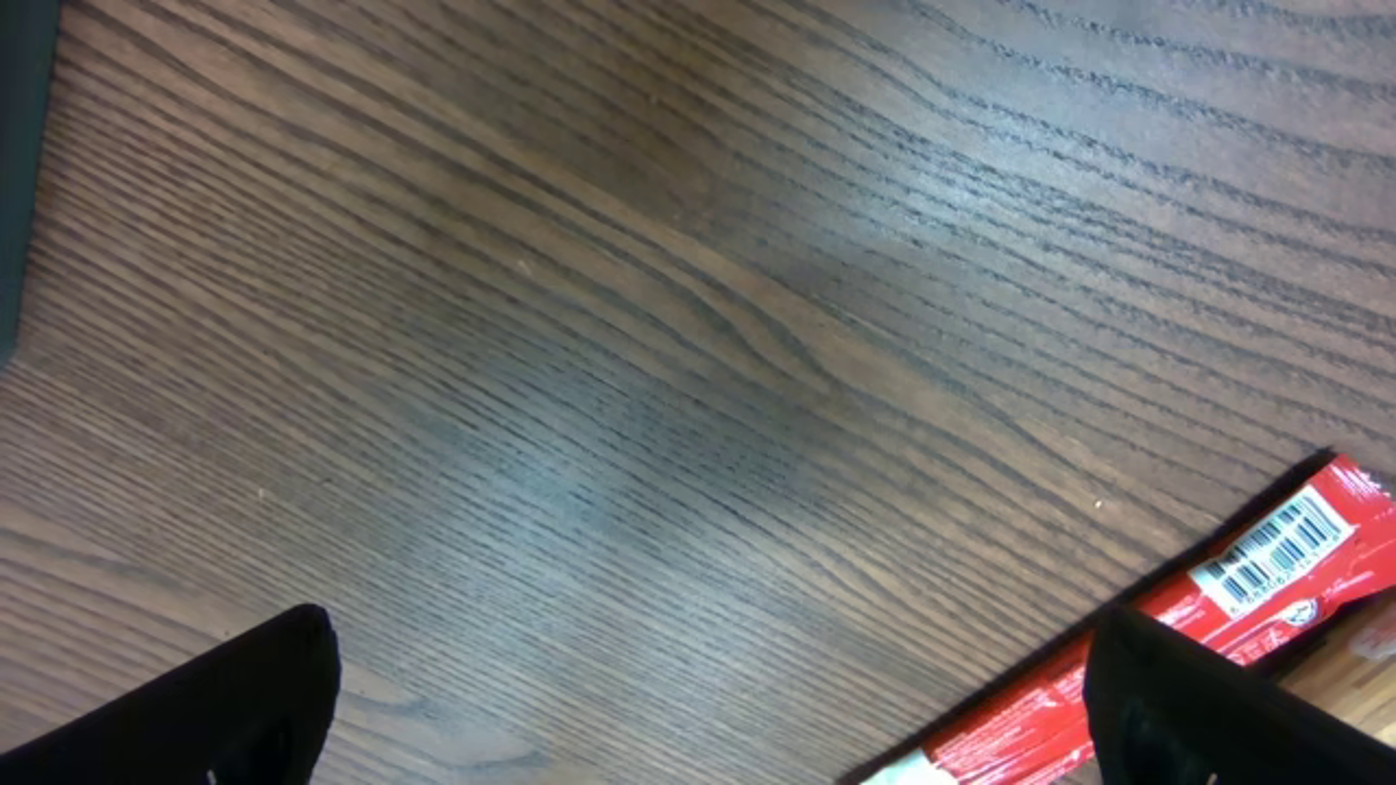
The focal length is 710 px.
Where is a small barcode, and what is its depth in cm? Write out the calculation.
Pixel: (1288, 544)
Edge pixels: (1211, 599), (1331, 511)
Apparent size = √((1331 − 1211)² + (599 − 511)²) = 149 px
Actual size ≈ 3.2 cm
Depth = focal length × actual size ÷ apparent size = 710 × 3.2 ÷ 149 = 15.2 cm
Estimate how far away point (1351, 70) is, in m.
0.136
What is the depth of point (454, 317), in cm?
16.9
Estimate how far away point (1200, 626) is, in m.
0.171
